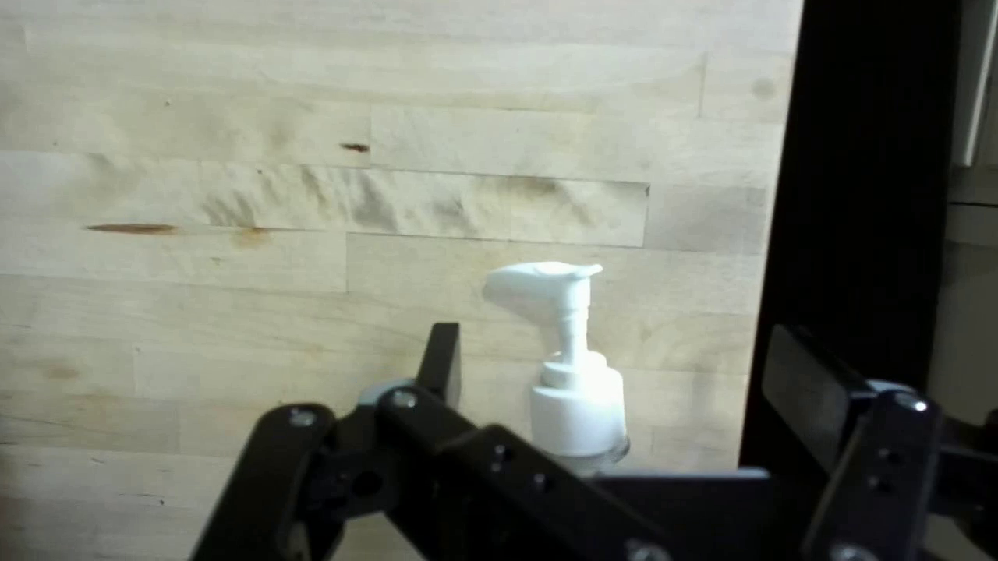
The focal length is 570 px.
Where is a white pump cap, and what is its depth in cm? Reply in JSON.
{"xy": [577, 396], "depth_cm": 18.4}
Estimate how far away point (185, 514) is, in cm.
23.6
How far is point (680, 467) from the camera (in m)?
0.231
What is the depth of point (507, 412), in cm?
22.7
